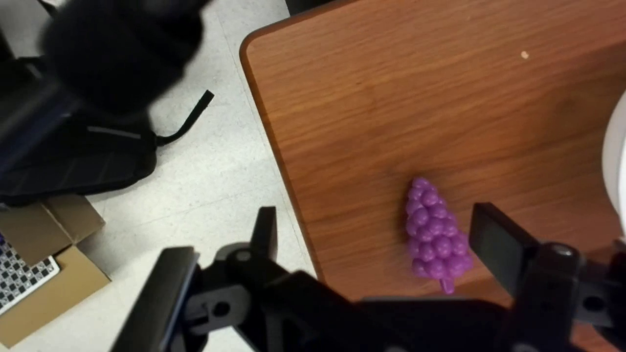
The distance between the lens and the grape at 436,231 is 25.2 cm.
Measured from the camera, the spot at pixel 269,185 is 102.6 cm away.
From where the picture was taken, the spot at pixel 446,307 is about 9.3 cm away.
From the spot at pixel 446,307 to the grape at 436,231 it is 16.7 cm.
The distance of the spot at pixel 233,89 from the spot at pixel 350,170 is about 76.5 cm.
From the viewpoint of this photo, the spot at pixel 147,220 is 105.8 cm away.
